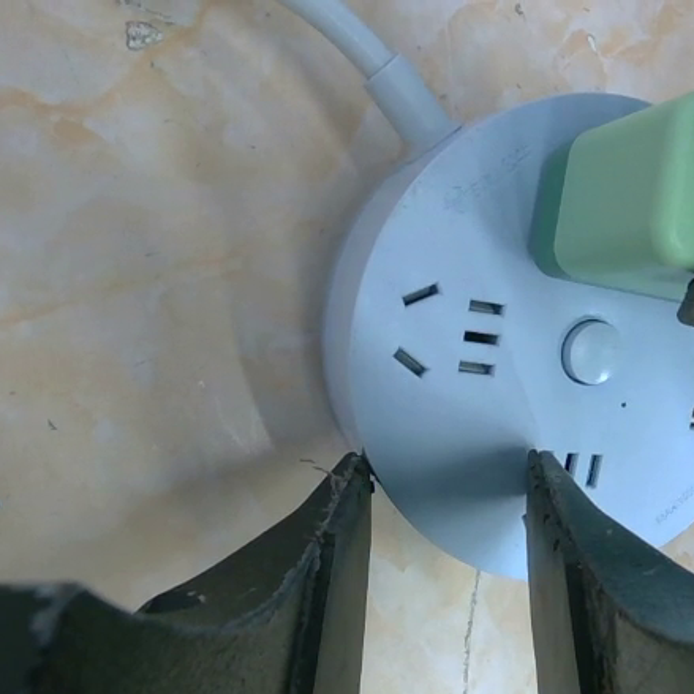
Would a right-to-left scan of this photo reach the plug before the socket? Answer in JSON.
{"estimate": "yes"}
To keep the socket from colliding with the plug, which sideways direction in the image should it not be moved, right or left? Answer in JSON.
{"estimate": "right"}
